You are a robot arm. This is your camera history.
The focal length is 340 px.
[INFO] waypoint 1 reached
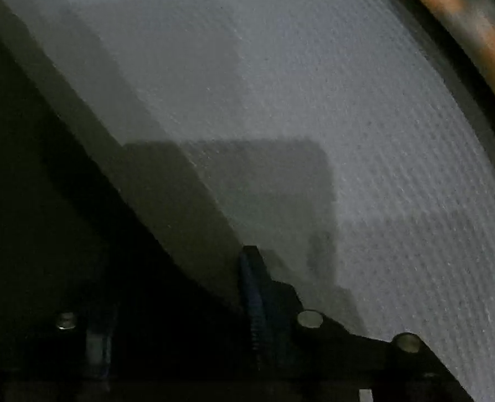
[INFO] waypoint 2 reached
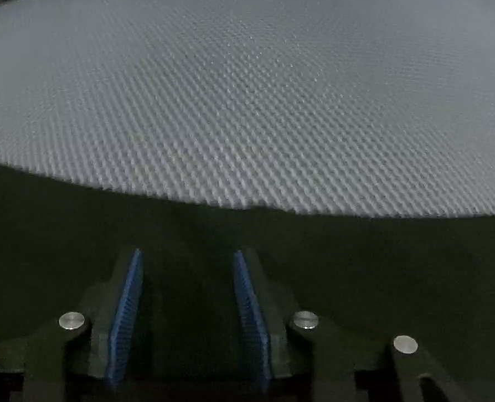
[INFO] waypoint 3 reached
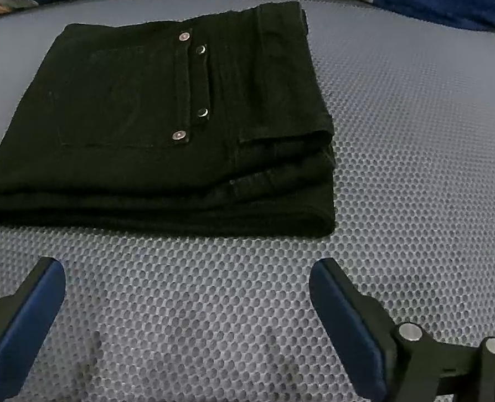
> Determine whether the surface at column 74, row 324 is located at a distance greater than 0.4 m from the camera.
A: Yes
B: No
B
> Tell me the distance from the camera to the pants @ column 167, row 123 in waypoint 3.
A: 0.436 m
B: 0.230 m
B
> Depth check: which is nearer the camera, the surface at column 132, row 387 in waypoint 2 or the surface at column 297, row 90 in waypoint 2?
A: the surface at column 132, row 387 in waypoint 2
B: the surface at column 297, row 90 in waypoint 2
A
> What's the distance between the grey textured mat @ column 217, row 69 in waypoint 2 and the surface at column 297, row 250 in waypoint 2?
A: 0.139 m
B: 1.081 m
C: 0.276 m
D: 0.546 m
A
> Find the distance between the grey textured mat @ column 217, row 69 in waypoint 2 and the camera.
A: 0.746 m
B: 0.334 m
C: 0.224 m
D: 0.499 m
C
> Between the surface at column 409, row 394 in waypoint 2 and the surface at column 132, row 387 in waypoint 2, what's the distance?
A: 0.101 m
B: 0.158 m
A
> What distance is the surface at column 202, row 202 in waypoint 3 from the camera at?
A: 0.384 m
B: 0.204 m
B
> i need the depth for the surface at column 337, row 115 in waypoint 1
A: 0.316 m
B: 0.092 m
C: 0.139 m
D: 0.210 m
C
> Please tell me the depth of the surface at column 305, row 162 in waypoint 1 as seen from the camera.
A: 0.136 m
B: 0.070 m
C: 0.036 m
A
